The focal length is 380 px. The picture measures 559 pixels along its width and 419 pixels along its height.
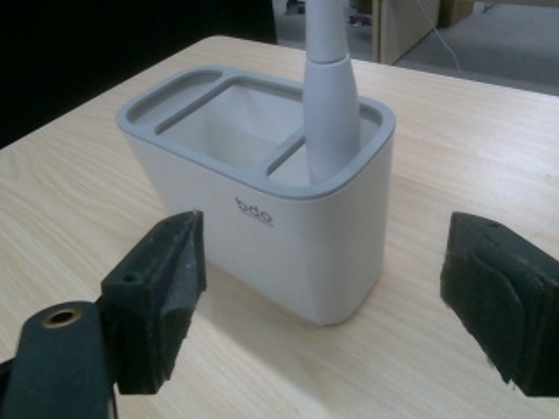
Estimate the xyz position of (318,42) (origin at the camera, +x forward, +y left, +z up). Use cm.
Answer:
(13.5, -1.4, 6.0)

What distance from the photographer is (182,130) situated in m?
0.222

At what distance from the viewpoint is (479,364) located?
19.8 cm

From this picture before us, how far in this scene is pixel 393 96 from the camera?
15.43 inches

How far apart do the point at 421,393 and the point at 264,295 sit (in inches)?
4.24

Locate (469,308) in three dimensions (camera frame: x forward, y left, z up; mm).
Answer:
(87, -44, -23)

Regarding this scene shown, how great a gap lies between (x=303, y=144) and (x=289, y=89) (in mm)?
50

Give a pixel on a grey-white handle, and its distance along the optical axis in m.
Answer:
(331, 96), 0.144 m

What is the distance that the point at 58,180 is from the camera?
38.2cm

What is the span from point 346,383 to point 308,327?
0.039 meters

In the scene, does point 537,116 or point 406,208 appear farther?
point 537,116

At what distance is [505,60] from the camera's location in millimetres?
1483

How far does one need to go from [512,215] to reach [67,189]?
15.11 inches

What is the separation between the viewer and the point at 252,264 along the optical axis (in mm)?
219

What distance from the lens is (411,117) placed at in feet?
1.184

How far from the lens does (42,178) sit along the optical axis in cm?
38.8

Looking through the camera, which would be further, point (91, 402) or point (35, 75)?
point (35, 75)

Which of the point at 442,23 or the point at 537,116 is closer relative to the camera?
the point at 537,116
